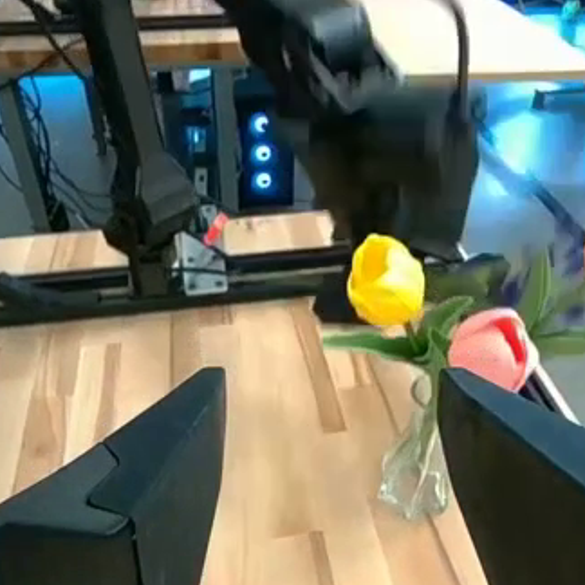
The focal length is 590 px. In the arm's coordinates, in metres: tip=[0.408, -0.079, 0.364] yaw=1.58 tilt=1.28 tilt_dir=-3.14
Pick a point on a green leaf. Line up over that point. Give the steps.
Green leaf: at (576, 340)
Where the gripper would land: below the image
Error right in the image ≈ 0.151 m
Error up in the image ≈ 0.173 m
Image right, in the arm's axes = (cos(yaw), sin(yaw)) = (cos(1.58), sin(1.58)) = (-0.009, 1.000)
Image up, in the arm's axes = (-sin(yaw), cos(yaw)) = (-1.000, -0.009)
Move = error right · image right + error up · image up = 0.151 · (-0.009, 1.000) + 0.173 · (-1.000, -0.009) = (-0.174, 0.149) m
New position = tip + move = (0.408, -0.079) + (-0.174, 0.149) = (0.234, 0.070) m
Distance to move = √((-0.174)² + 0.149²) = 0.229 m
Already lined up (within 0.02 m)? 0.229 ≥ 0.02, so no
